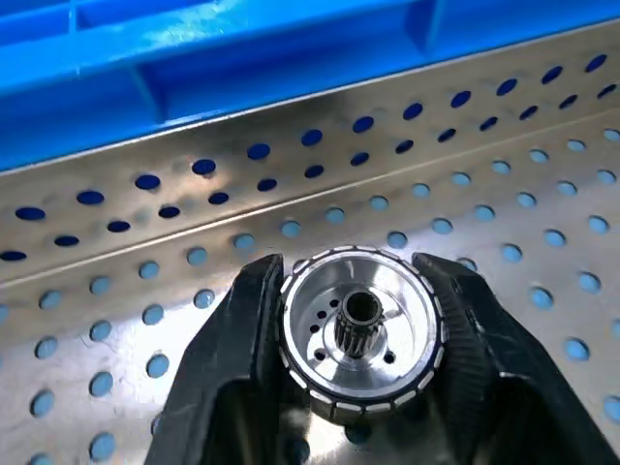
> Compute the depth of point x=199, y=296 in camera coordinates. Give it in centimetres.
11.6 cm
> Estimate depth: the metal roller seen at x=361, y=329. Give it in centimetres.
7.7 cm
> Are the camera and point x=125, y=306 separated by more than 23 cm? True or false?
false
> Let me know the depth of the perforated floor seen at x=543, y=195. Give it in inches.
5.1 in
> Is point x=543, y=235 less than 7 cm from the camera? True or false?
false
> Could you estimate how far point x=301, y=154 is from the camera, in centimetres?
11.4 cm
